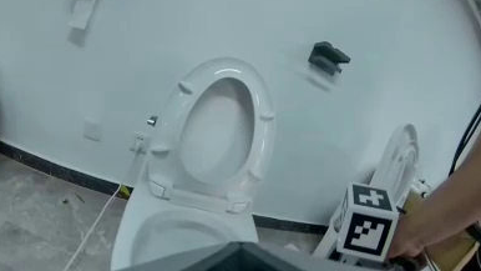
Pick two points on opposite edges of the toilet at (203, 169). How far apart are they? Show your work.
True size ≈ 35.4 cm
Opposite edges: (146, 160), (263, 179)
Size in pixels = √((263 - 146)² + (179 - 160)²) = 119 px
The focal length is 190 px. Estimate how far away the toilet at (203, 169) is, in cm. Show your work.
Depth = focal length × true size / size in pixels = 190 × 35.4 / 119 = 56.5 cm
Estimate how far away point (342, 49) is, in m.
0.874
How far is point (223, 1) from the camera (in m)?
0.697
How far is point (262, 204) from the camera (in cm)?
111.8
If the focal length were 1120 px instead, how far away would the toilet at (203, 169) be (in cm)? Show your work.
Depth = focal length × true size / size in pixels = 1120 × 35.4 / 119 = 333.2 cm
